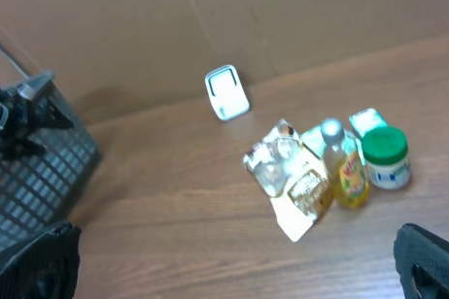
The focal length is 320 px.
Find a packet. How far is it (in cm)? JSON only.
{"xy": [283, 164], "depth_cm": 60.6}
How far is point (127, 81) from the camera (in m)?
1.02
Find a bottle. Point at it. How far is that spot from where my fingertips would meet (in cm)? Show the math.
Where the fingertips would meet: at (244, 238), depth: about 9.5 cm
Bottle: at (348, 181), depth: about 47.2 cm
Forward = object depth - fingertip depth = 47.2 - 9.5 = 37.7 cm
Right of the fingertips: about 15.5 cm
Down from the fingertips: about 5.2 cm
Total distance = sqrt(forward^2 + right^2 + down^2) = sqrt(37.7^2 + 15.5^2 + 5.2^2) = 41.1 cm
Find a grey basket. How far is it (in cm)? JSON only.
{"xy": [2, 197], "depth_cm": 65.5}
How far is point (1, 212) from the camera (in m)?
0.65
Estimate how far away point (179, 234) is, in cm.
61.4
